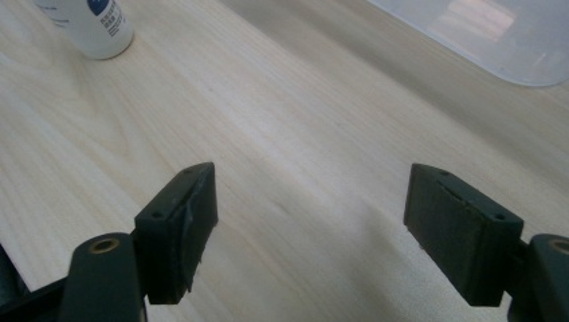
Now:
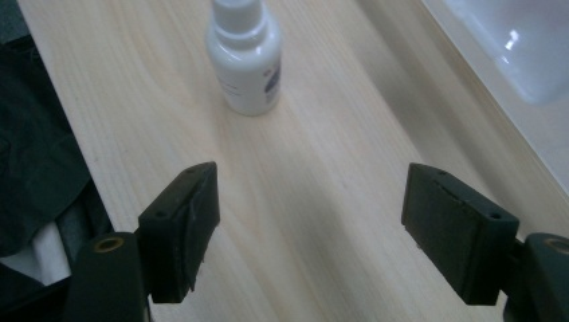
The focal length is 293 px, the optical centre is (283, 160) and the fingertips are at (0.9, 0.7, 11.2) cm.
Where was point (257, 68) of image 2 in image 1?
out of view
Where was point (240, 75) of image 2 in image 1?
out of view
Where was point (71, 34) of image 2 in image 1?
out of view
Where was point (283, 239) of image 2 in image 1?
[158, 152]
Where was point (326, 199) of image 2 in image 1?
[196, 107]
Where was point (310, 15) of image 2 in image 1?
out of view
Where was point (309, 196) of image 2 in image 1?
[177, 108]
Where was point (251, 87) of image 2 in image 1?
[75, 8]
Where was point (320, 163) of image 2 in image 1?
[182, 77]
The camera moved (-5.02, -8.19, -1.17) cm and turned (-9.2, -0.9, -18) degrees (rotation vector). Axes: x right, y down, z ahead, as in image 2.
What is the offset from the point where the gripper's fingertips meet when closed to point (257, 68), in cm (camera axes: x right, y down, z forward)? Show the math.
Same point in image 1: out of view, so can't triangulate
Depth ≈ 12.0 cm
Right of the camera = (x - centre x) × depth / focal length = (257 - 283) × 12.0 / 293 = -1.1 cm
Down from the camera = (y - centre y) × depth / focal length = (68 - 160) × 12.0 / 293 = -3.8 cm
Offset = (right, down, depth) - fingertips = (-1.1, -3.8, 12.0) - (0.9, 0.7, 11.2) = (-2.0, -4.5, 0.8) cm
Between the fingers? no
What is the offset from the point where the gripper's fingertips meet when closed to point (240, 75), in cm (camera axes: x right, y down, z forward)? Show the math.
Same point in image 1: out of view, so can't triangulate
Depth ≈ 12.2 cm
Right of the camera = (x - centre x) × depth / focal length = (240 - 283) × 12.2 / 293 = -1.8 cm
Down from the camera = (y - centre y) × depth / focal length = (75 - 160) × 12.2 / 293 = -3.5 cm
Offset = (right, down, depth) - fingertips = (-1.8, -3.5, 12.2) - (0.9, 0.7, 11.2) = (-2.7, -4.2, 1.0) cm
Between the fingers? no
